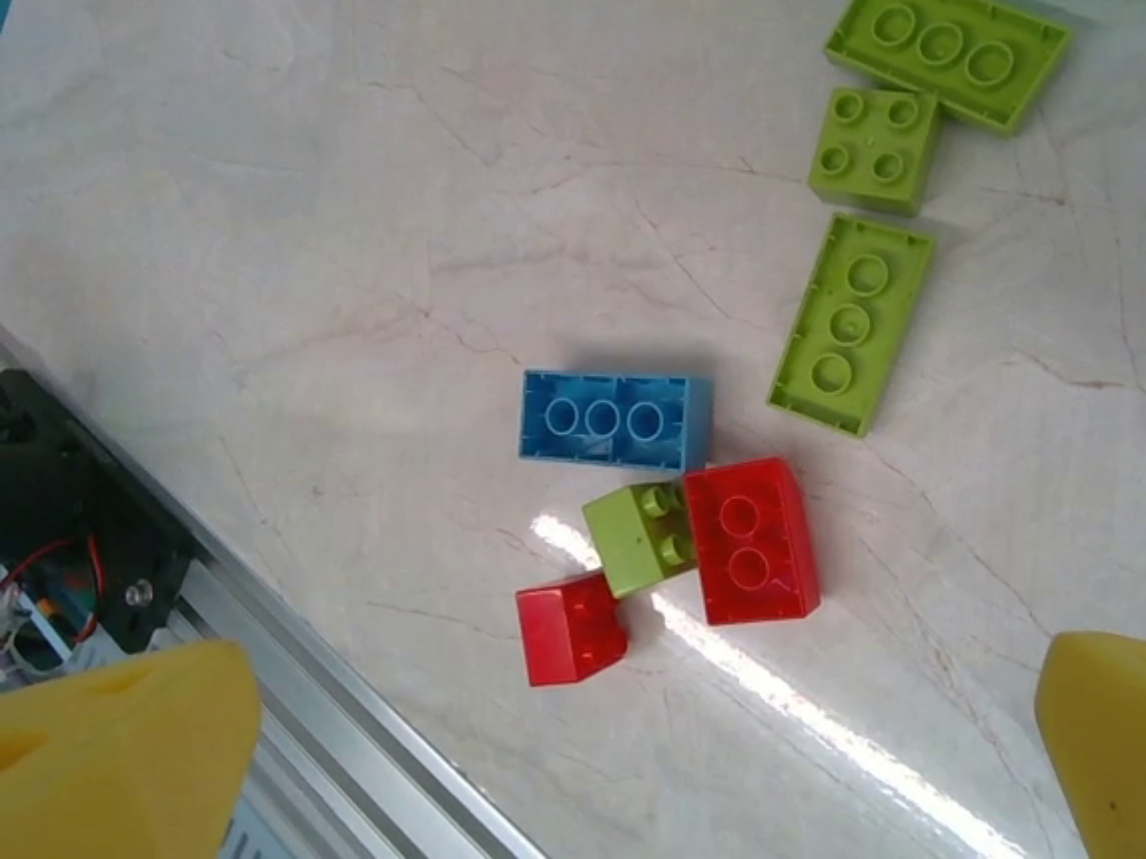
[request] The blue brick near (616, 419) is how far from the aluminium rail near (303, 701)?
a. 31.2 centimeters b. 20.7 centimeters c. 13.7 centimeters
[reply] b
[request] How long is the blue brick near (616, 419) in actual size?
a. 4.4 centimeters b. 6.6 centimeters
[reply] b
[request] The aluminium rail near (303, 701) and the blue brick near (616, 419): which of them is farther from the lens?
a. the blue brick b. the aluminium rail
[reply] b
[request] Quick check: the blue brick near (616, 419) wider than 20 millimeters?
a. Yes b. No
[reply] a
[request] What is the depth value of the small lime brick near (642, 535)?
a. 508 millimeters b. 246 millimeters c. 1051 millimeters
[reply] b
